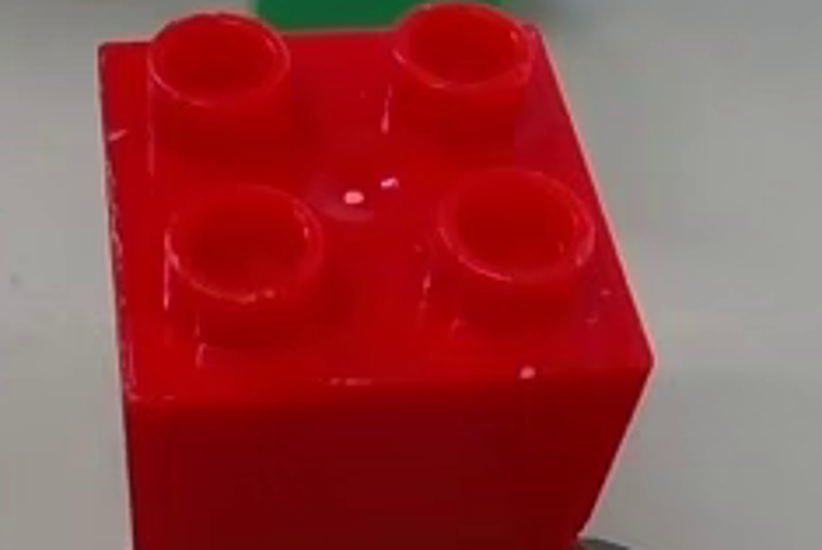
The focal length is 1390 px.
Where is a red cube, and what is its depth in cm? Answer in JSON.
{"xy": [386, 362], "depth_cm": 8.0}
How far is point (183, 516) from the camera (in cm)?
8.8
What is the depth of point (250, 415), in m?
0.08
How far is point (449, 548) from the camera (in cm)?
9.2
